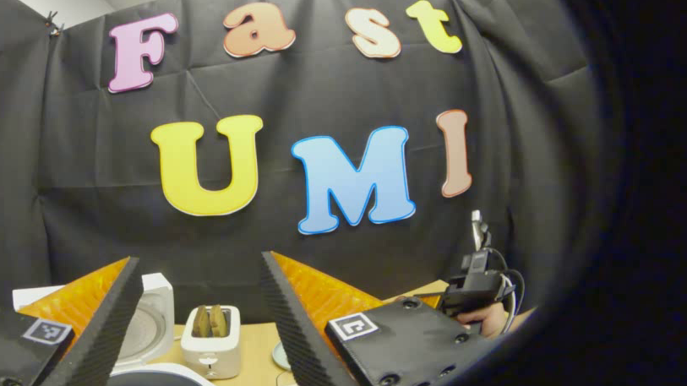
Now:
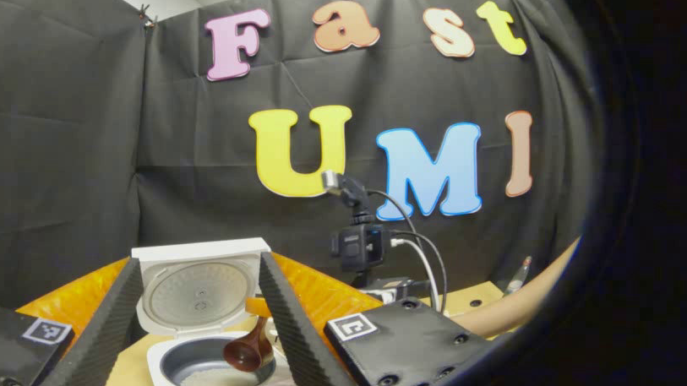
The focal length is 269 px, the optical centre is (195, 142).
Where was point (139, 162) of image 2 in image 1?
[41, 184]
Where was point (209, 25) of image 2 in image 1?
[113, 32]
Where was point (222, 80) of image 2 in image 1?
[124, 92]
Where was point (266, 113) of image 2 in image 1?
[170, 127]
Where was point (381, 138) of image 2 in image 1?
[297, 148]
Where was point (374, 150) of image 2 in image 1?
[290, 161]
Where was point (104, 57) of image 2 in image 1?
[2, 68]
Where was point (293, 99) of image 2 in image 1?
[199, 110]
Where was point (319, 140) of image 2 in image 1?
[228, 153]
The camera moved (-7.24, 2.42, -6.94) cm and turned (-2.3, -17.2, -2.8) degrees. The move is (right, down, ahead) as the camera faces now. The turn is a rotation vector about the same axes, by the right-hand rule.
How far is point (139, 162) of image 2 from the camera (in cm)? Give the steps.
Match in image 1: (41, 184)
Lens distortion: too large to triangulate
Depth by eye: about 115.9 cm
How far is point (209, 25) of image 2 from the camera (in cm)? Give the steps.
Match in image 1: (113, 32)
Lens distortion: too large to triangulate
Depth by eye: about 114.4 cm
